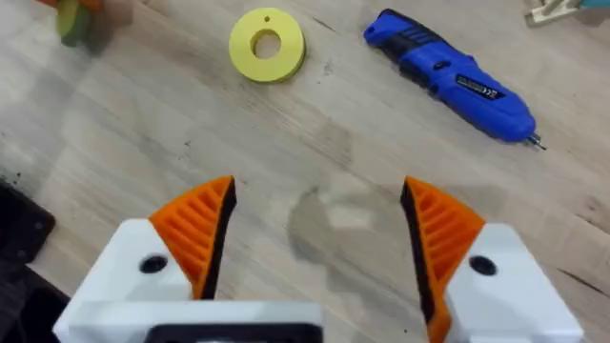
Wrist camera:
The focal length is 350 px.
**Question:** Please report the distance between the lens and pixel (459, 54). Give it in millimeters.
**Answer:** 368 millimeters

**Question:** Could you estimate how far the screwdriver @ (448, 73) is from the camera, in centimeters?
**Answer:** 36.0 centimeters

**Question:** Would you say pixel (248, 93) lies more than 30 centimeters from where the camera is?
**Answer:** Yes

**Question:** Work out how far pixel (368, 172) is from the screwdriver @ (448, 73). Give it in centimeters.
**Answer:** 13.5 centimeters

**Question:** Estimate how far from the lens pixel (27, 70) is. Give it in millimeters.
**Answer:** 455 millimeters

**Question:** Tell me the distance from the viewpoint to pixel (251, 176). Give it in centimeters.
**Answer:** 41.9 centimeters

